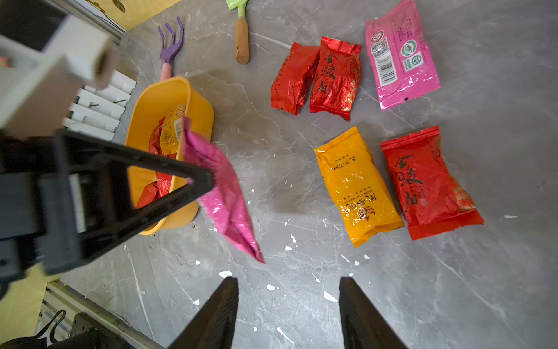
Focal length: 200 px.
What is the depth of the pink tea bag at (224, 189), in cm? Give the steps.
Real size ≈ 3.7 cm
Edges: (199, 199), (240, 184)
Size in pixels = √((240 − 199)² + (199 − 184)²) = 44 px
Distance from the camera = focal length × real size ÷ size in pixels = 200 × 3.7 ÷ 44 = 16.8 cm
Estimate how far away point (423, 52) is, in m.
0.190
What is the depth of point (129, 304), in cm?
37.6
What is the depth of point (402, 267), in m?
0.203
